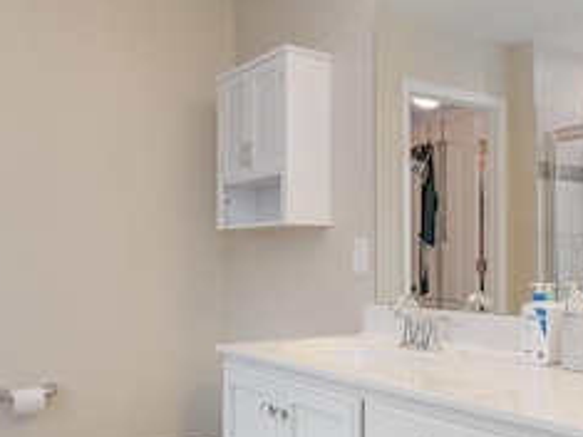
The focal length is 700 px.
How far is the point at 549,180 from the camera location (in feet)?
5.96

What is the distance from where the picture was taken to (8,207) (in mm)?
2794

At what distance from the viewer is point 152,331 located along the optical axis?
3.06m

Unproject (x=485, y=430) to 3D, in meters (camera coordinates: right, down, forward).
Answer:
(0.35, 0.39, 1.21)

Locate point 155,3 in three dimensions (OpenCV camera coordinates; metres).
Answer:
(-0.54, -0.89, 3.14)

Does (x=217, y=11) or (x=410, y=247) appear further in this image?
(x=217, y=11)

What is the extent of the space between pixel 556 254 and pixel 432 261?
1.59 feet

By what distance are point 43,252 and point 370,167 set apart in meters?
1.31

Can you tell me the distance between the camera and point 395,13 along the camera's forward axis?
2365 mm

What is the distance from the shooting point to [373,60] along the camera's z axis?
2.44 meters

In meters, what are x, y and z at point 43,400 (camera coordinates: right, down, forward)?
(-0.89, 0.68, 2.73)

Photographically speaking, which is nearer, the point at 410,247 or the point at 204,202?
the point at 410,247

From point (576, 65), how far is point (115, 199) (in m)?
1.93

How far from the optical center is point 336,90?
8.62 feet

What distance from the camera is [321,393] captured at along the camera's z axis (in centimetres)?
165

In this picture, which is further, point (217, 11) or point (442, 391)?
point (217, 11)

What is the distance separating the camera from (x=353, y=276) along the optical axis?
2520 mm

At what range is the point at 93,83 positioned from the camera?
299 cm

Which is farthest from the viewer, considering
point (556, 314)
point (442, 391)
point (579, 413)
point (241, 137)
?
point (241, 137)

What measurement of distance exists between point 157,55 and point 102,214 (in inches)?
28.1

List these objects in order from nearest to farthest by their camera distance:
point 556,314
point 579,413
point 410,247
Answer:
point 579,413 → point 556,314 → point 410,247

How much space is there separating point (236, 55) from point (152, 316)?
122 centimetres

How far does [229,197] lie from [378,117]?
0.84 m
